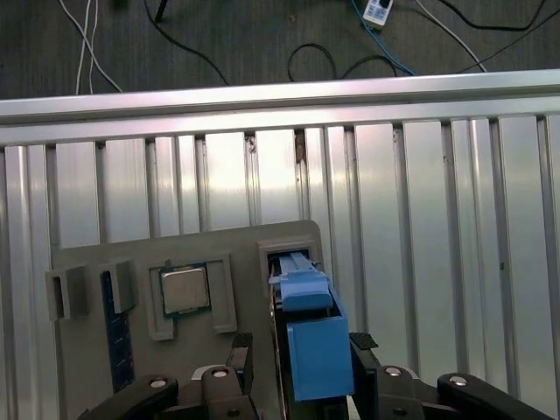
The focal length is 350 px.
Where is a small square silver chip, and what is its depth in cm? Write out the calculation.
Position in the image: (184, 290)
Edges: (181, 267), (187, 312)
Apparent size = √((187 − 181)² + (312 − 267)²) = 45 px
Physical size ≈ 3.3 cm
Distance = focal length × physical size / apparent size = 350 × 3.3 / 45 = 25.7 cm
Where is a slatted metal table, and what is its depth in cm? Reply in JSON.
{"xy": [420, 227], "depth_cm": 28.1}
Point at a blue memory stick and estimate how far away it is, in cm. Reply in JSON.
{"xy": [112, 342], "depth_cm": 24.2}
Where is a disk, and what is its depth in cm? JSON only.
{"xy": [314, 342], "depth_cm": 11.7}
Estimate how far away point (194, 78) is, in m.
1.122
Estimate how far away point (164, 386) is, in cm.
10.5
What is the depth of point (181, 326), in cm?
26.4
